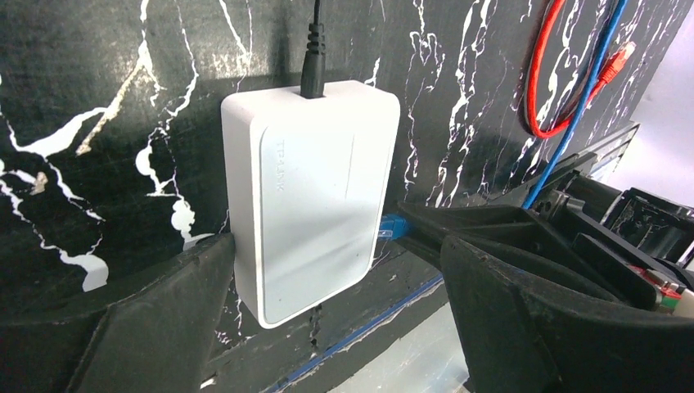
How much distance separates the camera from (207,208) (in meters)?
0.137

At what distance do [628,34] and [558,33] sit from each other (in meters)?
0.183

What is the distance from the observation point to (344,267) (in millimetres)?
174

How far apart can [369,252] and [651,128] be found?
67.5 centimetres

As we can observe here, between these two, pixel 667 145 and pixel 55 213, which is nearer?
pixel 55 213

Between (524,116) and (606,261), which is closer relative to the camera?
(606,261)

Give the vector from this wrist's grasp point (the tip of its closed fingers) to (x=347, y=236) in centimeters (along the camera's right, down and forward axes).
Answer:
(0.5, -0.1, 1.4)

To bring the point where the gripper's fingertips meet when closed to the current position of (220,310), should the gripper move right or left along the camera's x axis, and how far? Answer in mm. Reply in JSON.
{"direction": "left", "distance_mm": 44}

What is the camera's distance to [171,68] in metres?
0.106

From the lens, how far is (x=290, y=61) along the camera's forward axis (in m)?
0.130

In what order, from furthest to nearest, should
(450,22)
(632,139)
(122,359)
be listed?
(632,139)
(450,22)
(122,359)

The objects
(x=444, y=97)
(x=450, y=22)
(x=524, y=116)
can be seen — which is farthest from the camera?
(x=524, y=116)

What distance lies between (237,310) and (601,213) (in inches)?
16.83

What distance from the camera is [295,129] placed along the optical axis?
0.376 ft

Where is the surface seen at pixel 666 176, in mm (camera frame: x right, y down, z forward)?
(556, -40, 596)

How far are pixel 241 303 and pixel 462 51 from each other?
178 mm

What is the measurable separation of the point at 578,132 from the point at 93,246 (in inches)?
18.74

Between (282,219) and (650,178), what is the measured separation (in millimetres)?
746

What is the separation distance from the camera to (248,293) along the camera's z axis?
15.0cm

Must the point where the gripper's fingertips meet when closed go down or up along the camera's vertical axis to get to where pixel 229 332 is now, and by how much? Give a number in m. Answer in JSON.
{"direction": "down", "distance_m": 0.050}

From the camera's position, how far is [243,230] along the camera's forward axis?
0.442ft

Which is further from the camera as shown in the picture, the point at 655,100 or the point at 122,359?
the point at 655,100

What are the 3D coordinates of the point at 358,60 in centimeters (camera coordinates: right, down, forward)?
(0.8, -6.0, 15.1)

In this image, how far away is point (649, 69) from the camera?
0.493 m

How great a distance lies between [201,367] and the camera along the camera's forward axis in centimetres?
11.9

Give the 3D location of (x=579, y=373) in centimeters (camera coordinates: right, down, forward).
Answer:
(4.4, 3.2, 6.4)

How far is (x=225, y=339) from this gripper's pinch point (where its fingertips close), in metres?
0.084
